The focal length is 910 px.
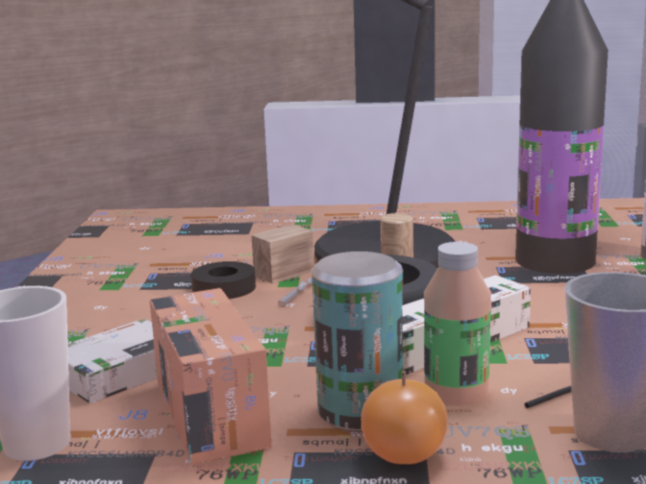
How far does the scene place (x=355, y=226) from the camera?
1.113 metres

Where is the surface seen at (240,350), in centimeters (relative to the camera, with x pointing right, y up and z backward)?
(-5.7, -7.5, -63.3)

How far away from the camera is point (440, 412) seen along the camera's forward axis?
61.6cm

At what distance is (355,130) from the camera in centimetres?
236.6

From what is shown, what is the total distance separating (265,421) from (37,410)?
0.527 ft

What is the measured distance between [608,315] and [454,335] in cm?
13.1

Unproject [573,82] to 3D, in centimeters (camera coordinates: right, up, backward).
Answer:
(25.2, 16.1, -91.6)

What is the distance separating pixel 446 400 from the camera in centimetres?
70.9

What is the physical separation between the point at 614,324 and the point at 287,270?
45.7 centimetres

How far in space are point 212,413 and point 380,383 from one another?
0.122 m

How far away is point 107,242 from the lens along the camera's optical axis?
3.762 feet

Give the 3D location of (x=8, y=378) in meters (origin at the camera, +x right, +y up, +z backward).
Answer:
(-0.217, -0.094, -0.627)

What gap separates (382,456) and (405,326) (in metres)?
0.158

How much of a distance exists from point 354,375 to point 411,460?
76mm

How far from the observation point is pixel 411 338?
755mm

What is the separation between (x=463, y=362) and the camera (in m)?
0.696

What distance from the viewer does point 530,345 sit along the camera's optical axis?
0.809 meters

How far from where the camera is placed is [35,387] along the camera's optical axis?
2.080 feet
